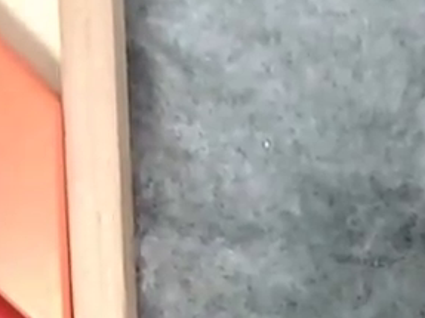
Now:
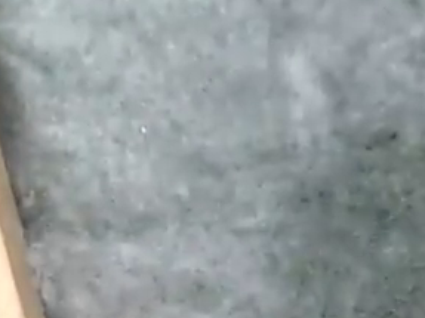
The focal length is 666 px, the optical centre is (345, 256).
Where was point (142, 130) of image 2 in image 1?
[265, 144]
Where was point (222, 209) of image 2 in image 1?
[327, 233]
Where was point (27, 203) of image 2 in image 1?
[145, 194]
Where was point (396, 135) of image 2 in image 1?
out of view
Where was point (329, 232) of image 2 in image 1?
[423, 273]
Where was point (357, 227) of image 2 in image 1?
out of view
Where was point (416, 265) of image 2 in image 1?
out of view
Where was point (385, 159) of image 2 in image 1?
out of view
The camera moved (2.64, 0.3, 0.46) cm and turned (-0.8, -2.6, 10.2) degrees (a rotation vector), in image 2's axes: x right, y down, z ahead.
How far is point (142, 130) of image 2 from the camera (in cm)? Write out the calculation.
Same point in image 1: (265, 144)
Lens distortion: small
Without the rotation = (265, 144) rotated by (0.8, 2.6, -10.2) degrees = (276, 148)
Shift in x = 276 − 142 = 134 px
Pixels from centre = 276 − 345 = -69 px
Depth = (focal length × move right − pixels from centre × move ahead) ÷ shift = (666 × 2.64 − (-69) × 0.46) ÷ 134 = (1758.24 − (-31.74)) ÷ 134 = 1789.98 ÷ 134 = 13.4 cm
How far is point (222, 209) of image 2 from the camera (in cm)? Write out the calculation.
Same point in image 1: (327, 233)
Lens distortion: small
Without the rotation = (327, 233) rotated by (0.8, 2.6, -10.2) degrees = (352, 225)
Shift in x = 352 − 222 = 130 px
Pixels from centre = 352 − 345 = 7 px
Depth = (focal length × move right − pixels from centre × move ahead) ÷ shift = (666 × 2.64 − 7 × 0.46) ÷ 130 = (1758.24 − 3.22) ÷ 130 = 1755.02 ÷ 130 = 13.5 cm
